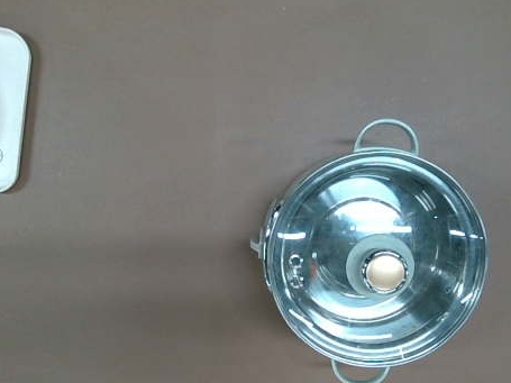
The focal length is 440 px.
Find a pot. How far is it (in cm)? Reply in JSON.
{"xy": [371, 247], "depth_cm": 44.7}
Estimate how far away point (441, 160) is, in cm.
58.8
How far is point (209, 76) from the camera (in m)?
0.582
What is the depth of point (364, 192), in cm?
53.8
